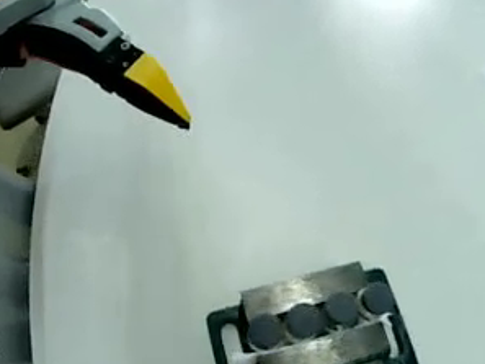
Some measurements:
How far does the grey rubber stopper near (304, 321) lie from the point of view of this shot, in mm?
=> About 172 mm
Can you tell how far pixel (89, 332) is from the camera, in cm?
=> About 23.6 cm
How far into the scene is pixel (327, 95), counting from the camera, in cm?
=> About 36.5 cm
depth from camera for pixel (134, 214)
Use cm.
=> About 29.4 cm
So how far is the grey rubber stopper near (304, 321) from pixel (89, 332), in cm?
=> About 17.4 cm
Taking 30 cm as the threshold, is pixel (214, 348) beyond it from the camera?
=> Nope
